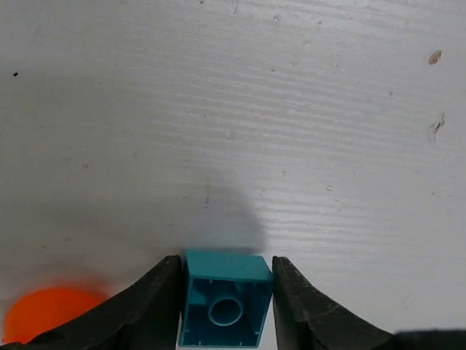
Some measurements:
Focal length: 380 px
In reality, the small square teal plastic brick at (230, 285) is 0.030 m wide.
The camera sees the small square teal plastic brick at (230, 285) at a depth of 0.142 m.
